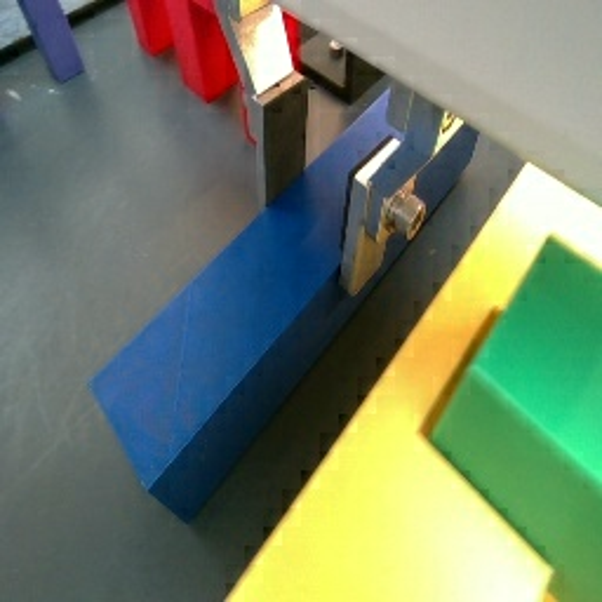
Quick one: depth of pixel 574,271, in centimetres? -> 7.9 cm.
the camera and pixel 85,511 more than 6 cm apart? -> Yes.
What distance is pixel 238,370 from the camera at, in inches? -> 5.0 in.
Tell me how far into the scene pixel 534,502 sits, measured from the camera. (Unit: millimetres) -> 73 mm.
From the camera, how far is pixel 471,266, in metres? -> 0.115 m.
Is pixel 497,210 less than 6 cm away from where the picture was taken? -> No.
